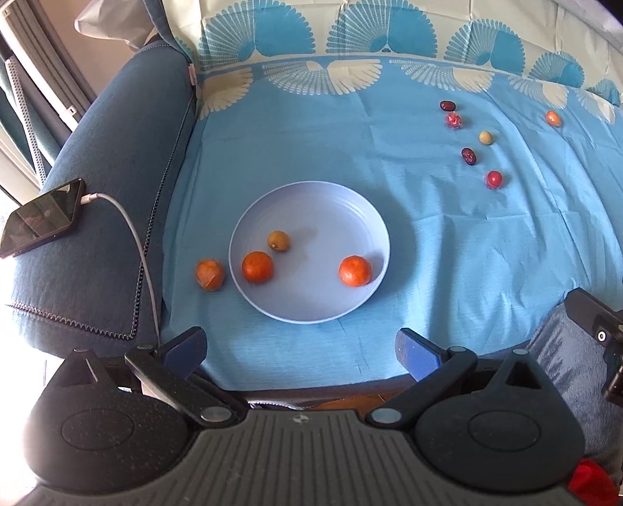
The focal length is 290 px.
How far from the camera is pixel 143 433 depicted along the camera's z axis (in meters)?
0.048

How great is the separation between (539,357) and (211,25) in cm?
82.5

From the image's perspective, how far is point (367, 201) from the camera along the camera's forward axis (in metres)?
0.364

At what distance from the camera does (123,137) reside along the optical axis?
1.115 ft

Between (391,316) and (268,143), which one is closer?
(391,316)

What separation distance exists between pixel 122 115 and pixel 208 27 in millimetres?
301

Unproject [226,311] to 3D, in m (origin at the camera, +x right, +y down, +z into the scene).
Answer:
(-0.094, 0.063, 0.343)

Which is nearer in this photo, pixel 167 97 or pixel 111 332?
pixel 111 332

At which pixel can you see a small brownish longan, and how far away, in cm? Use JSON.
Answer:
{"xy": [278, 240], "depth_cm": 36.1}

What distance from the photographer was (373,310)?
32.8 centimetres

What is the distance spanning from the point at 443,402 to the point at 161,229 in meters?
0.422

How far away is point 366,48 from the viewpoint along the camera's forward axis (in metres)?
0.527

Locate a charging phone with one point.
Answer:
(41,218)

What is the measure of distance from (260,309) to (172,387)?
0.801 feet

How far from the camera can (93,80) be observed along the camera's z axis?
2.150ft

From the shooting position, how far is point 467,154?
0.399 meters

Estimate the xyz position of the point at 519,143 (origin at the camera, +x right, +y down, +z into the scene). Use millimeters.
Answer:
(417, -226, 410)

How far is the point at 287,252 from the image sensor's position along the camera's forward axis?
368mm

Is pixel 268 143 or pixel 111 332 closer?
pixel 111 332

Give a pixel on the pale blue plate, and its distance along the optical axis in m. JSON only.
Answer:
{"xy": [374, 218], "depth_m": 0.358}
